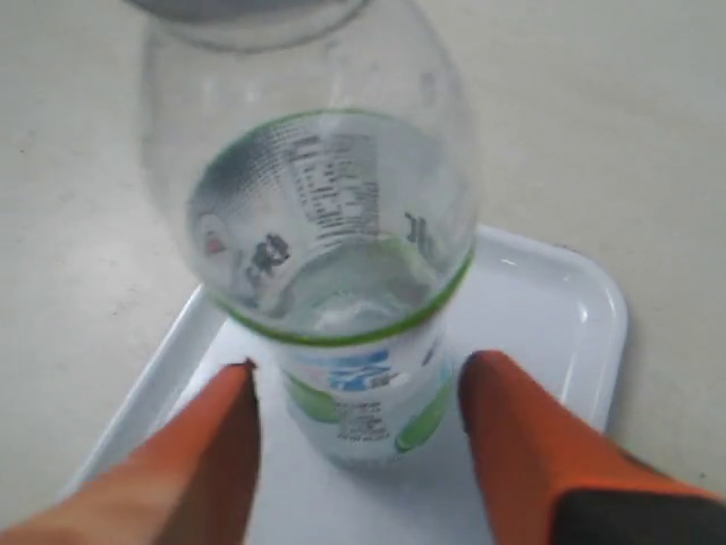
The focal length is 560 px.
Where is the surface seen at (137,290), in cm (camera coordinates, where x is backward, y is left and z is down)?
(-26.6, 10.6, 1.9)

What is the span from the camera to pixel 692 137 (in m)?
0.29

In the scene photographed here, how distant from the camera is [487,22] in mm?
345

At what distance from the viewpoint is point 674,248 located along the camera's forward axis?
0.26 meters

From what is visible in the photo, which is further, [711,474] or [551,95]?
[551,95]

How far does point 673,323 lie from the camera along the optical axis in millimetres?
239

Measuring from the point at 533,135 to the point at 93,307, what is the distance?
23.5 cm

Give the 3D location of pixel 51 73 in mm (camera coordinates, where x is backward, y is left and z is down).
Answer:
(-352, 193, -110)

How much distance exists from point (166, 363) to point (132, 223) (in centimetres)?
8.3

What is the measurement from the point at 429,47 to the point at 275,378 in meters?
0.20

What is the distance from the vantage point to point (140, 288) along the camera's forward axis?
0.874 ft

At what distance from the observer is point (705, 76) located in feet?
1.02

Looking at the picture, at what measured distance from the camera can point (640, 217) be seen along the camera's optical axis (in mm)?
267

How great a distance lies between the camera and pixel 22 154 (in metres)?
0.32

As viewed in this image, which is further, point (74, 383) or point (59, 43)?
point (59, 43)

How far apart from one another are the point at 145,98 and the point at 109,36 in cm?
6.9

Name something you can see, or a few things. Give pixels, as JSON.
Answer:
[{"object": "bottle", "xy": [342, 284]}]
